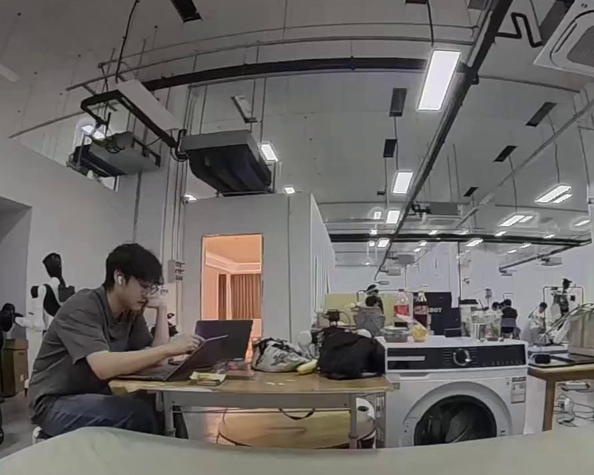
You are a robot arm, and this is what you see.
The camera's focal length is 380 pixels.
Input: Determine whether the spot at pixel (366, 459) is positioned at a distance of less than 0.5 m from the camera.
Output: no
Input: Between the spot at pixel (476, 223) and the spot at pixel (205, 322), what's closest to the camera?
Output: the spot at pixel (205, 322)
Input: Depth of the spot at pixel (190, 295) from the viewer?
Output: 6.51 m
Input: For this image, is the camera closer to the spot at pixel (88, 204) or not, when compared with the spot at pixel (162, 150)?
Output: yes
